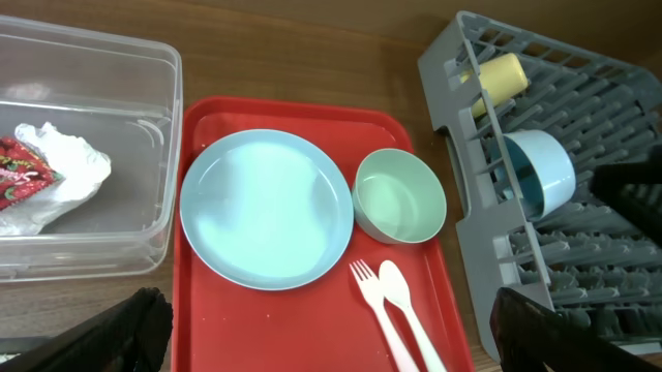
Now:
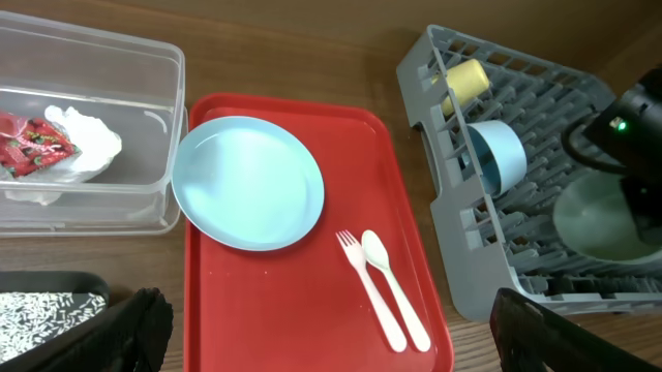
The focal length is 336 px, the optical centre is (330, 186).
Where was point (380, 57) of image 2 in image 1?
[399, 47]
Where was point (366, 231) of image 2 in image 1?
[385, 262]
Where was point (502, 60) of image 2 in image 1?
[539, 51]
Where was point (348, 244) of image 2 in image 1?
[363, 278]
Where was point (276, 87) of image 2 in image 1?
[282, 86]
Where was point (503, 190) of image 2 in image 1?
[545, 212]
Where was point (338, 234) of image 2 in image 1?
[353, 265]
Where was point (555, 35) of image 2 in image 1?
[602, 21]
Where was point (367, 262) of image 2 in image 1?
[385, 299]
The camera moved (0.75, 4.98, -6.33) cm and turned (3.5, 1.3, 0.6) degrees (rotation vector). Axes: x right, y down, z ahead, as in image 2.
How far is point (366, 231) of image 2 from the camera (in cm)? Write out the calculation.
In image 1: (385, 262)
Lens distortion: small
Without the rotation = (385, 262) rotated by (-3.5, -1.3, -0.6) degrees = (379, 283)
Shift in y = 283 - 231 = 52 px
Pixels from centre = 283 - 186 = 97 px
Depth = (focal length * move down - pixels from centre * move ahead) / shift = (336 * 4.98 - 97 * (-6.33)) / 52 = (1673.28 - (-614.01)) / 52 = 2287.29 / 52 = 44.0 cm
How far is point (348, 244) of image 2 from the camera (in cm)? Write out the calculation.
In image 1: (363, 278)
Lens distortion: small
Without the rotation = (363, 278) rotated by (-3.5, -1.3, -0.6) degrees = (357, 300)
Shift in y = 300 - 244 = 56 px
Pixels from centre = 300 - 186 = 114 px
Depth = (focal length * move down - pixels from centre * move ahead) / shift = (336 * 4.98 - 114 * (-6.33)) / 56 = (1673.28 - (-721.62)) / 56 = 2394.9 / 56 = 42.8 cm
